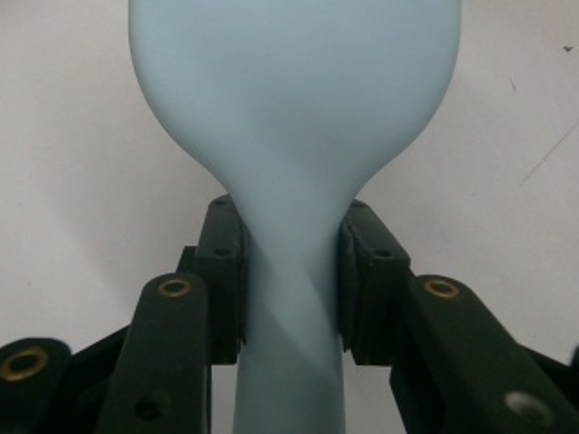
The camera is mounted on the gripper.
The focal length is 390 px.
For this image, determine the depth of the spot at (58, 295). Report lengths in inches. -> Maybe 6.0 in.
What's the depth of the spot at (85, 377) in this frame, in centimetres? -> Roughly 6.1 cm.
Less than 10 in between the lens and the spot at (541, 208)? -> yes
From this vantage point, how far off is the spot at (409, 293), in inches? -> 2.8 in.
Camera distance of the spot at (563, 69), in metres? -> I'd say 0.200 m.
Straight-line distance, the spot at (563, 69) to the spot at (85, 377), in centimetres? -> About 23.6 cm, straight-line.
